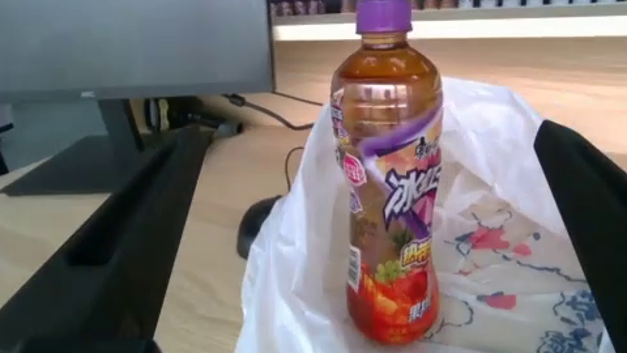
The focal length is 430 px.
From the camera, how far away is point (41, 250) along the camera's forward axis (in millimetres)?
456

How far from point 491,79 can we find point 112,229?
50.6 centimetres

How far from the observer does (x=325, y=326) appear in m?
0.245

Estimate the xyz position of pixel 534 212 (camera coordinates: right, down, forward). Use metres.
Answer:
(0.193, 0.031, 0.360)

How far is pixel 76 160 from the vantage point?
642 mm

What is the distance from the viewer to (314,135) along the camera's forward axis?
1.074ft

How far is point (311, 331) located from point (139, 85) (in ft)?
1.418

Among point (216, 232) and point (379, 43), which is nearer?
point (379, 43)

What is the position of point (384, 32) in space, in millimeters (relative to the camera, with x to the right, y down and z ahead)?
(36, -73, 210)

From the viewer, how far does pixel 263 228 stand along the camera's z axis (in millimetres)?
372

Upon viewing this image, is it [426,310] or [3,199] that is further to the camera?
[3,199]

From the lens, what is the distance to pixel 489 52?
19.06 inches

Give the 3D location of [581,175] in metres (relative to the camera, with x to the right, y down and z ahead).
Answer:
(0.063, 0.000, 0.095)

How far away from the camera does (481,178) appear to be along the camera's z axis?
386 mm

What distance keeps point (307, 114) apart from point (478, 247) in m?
0.349

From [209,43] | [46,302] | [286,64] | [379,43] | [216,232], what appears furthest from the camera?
[286,64]

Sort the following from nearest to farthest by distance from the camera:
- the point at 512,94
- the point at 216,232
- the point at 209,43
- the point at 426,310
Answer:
the point at 426,310 < the point at 512,94 < the point at 216,232 < the point at 209,43

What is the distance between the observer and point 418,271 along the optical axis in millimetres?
260

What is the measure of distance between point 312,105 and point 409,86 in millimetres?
429

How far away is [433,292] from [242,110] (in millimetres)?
491

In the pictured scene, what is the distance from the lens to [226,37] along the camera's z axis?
20.13 inches

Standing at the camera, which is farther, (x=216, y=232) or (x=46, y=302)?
(x=216, y=232)

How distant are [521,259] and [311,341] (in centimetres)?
20.4
